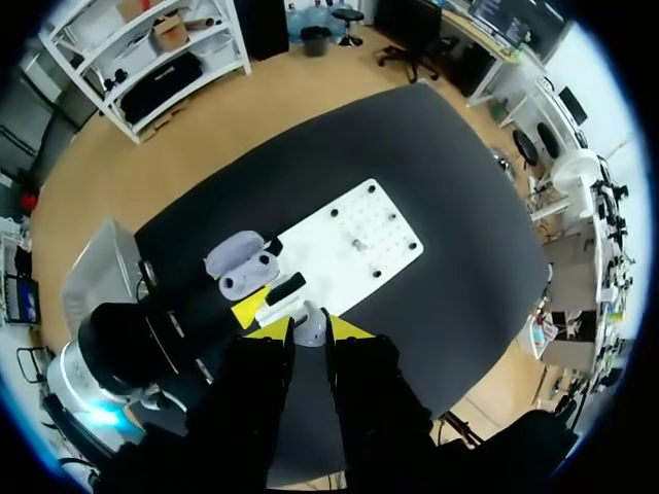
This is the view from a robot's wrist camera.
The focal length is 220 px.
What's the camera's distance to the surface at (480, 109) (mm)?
1395 mm

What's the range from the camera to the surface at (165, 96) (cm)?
113.5 cm

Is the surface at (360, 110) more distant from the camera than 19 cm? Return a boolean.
true

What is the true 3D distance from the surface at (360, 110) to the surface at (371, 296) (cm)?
38.6 cm

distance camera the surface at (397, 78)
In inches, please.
55.3 in

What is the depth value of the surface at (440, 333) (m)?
0.323 m

